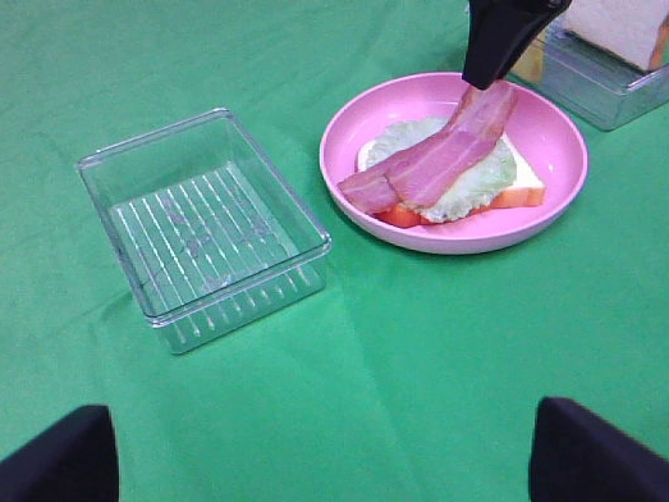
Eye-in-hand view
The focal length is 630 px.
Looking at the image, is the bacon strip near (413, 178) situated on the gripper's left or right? Right, that's it.
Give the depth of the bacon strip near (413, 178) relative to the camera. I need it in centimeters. 48.9 centimeters from the camera.
